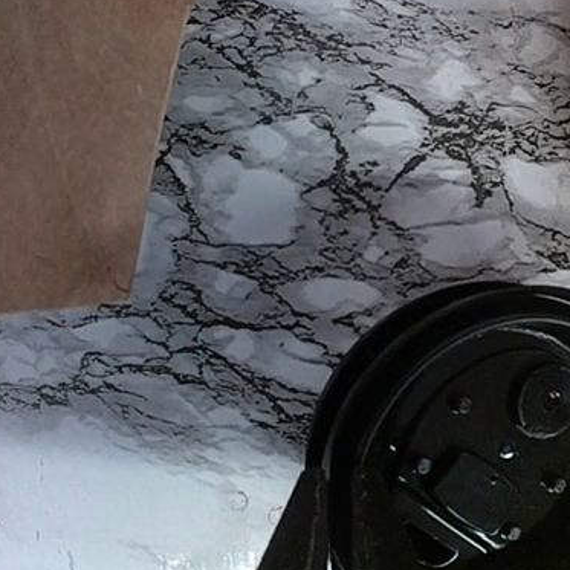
- what sideways move puts the gripper in line with the lid near 509,440?
A) right by 41 millimetres B) left by 41 millimetres
- A) right by 41 millimetres
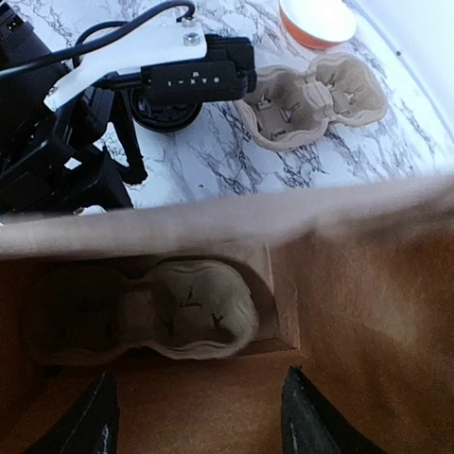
- what sideways move puts the gripper in line with the tray near 176,317? No need to be exact.
- left by 18 millimetres
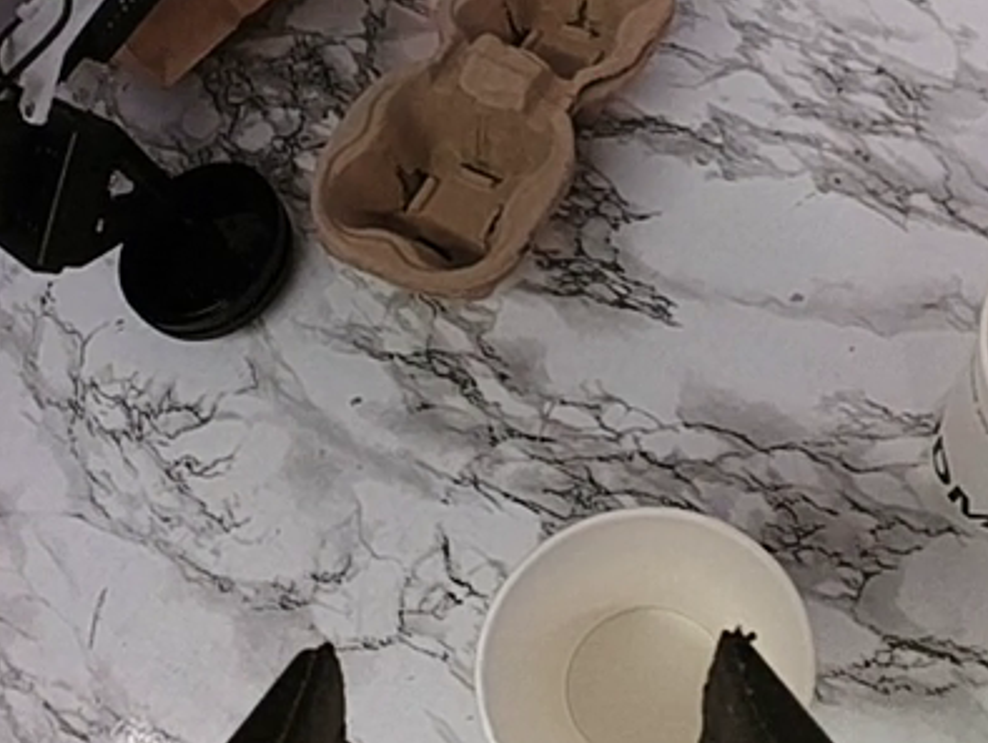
- what sideways move puts the gripper in line with the cup near 645,696?
A) right by 49 millimetres B) left by 49 millimetres
- A) right by 49 millimetres
